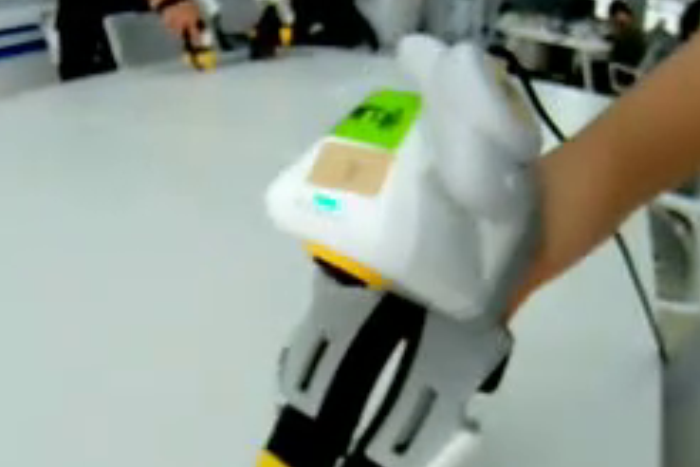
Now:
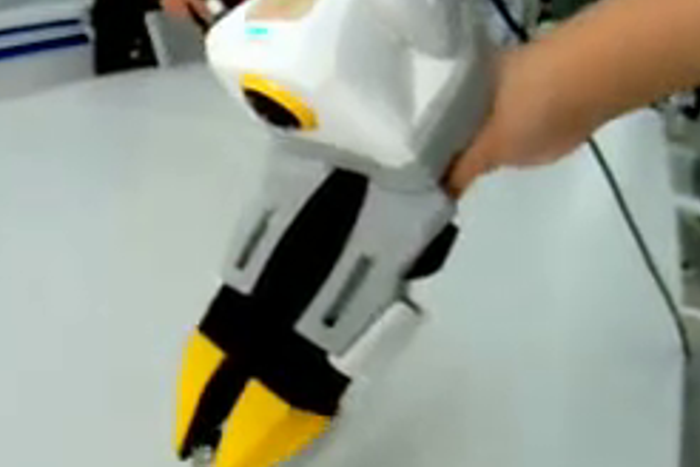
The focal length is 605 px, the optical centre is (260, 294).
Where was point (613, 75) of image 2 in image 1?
moved
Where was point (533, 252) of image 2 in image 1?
hidden
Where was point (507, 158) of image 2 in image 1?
moved
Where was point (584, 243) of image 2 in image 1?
hidden
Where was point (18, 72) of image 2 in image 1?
out of view
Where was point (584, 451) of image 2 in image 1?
out of view
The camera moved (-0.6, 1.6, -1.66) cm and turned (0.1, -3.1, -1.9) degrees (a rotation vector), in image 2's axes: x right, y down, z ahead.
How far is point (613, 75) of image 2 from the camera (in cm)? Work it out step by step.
Match in image 1: it moved, so can't triangulate
Depth ≈ 19.3 cm
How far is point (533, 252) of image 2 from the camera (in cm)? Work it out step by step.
Match in image 1: hidden, so can't triangulate
Depth ≈ 51.4 cm
